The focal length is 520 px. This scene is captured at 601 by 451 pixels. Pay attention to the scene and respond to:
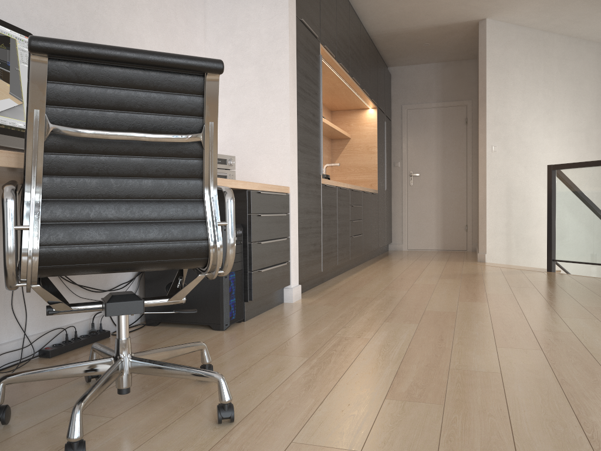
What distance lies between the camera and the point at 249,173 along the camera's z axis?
3440 mm

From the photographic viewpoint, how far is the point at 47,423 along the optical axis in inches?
57.6

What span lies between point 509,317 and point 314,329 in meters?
1.10

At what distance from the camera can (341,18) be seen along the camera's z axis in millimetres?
4717

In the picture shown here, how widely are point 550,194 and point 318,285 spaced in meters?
2.43

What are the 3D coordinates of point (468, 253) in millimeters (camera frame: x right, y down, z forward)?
(2282, 378, 7065)

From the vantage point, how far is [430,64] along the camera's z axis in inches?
294

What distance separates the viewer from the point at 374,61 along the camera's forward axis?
6338 millimetres

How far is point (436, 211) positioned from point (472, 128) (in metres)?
1.26

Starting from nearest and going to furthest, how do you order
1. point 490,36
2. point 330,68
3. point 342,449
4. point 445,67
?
point 342,449 < point 330,68 < point 490,36 < point 445,67

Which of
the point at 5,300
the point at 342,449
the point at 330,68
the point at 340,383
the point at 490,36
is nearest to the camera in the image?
the point at 342,449

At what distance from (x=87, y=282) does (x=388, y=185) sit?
18.2 ft

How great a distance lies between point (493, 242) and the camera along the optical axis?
586 centimetres

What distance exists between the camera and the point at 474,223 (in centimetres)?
736

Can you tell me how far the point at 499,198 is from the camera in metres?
5.89

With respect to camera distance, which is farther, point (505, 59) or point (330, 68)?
point (505, 59)

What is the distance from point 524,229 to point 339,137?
2.46 meters

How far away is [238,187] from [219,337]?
29.1 inches

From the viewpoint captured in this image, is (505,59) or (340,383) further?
(505,59)

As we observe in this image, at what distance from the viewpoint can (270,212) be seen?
304cm

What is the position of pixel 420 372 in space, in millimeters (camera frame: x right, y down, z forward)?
(438, 534, 1898)

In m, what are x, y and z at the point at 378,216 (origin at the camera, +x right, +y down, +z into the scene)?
(0.98, -0.11, 6.57)

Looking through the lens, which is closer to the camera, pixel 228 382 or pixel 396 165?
pixel 228 382
